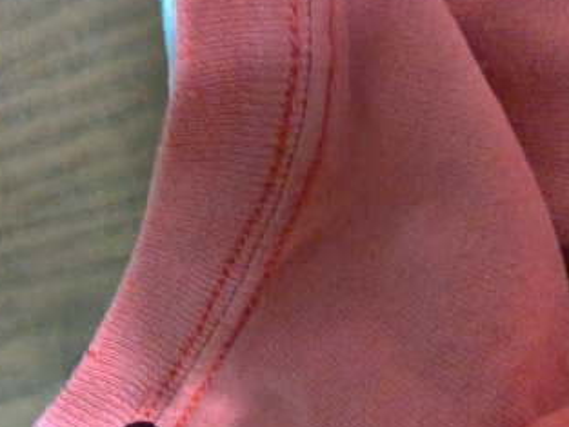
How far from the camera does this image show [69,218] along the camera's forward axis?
12.4cm

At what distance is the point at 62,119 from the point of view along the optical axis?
0.400 ft

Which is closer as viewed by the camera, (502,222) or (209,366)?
(502,222)

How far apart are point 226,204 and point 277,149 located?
1.3cm

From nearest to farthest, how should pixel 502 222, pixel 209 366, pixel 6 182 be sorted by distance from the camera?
pixel 502 222, pixel 209 366, pixel 6 182

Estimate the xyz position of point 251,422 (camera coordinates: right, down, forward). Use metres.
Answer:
(-0.006, 0.037, 0.105)

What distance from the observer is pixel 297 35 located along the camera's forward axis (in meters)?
0.094

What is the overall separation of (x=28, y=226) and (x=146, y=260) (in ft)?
0.113

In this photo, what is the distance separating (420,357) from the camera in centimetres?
8.9

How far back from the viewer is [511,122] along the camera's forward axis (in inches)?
3.57

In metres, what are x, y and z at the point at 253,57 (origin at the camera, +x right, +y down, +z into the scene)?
(-0.004, -0.024, 0.096)

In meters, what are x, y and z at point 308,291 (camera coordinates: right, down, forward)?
(0.004, 0.013, 0.101)

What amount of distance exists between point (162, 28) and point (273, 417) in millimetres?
71

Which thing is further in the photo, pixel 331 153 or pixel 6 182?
pixel 6 182

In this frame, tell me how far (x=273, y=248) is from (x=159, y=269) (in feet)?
0.067

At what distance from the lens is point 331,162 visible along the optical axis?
9.8 centimetres

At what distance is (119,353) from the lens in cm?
11.1

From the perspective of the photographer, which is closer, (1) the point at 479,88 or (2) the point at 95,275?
(1) the point at 479,88

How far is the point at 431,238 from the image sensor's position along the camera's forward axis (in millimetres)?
91

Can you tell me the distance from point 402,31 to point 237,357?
61 mm

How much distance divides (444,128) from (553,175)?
0.019m

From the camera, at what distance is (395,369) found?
91mm

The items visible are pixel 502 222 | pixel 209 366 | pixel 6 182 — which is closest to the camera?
pixel 502 222
